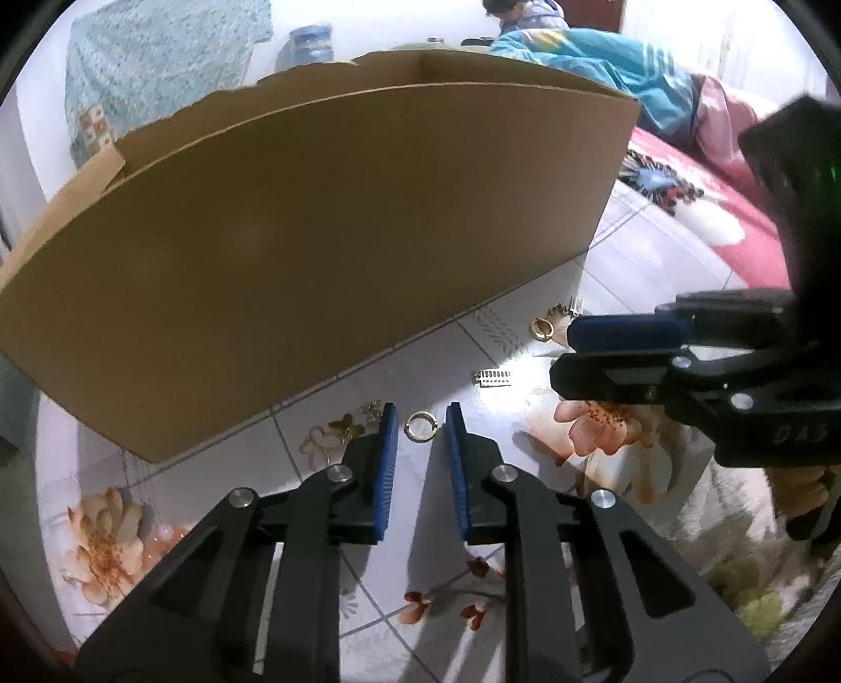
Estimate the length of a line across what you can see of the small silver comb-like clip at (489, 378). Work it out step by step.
Physical span ≈ 1.8 cm
Opposite edges: (472, 379), (511, 377)
Span in pixels = √((511 − 472)² + (379 − 377)²) = 39 px
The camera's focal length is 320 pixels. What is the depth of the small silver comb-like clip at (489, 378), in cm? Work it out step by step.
Distance from the camera = focal length × physical span ÷ span in pixels = 320 × 1.8 ÷ 39 = 14.8 cm
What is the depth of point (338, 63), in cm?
19.7
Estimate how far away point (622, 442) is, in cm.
12.3
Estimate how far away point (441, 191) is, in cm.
9.7
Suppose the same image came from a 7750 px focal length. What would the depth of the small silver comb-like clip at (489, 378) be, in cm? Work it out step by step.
Distance from the camera = focal length × physical span ÷ span in pixels = 7750 × 1.8 ÷ 39 = 357.7 cm
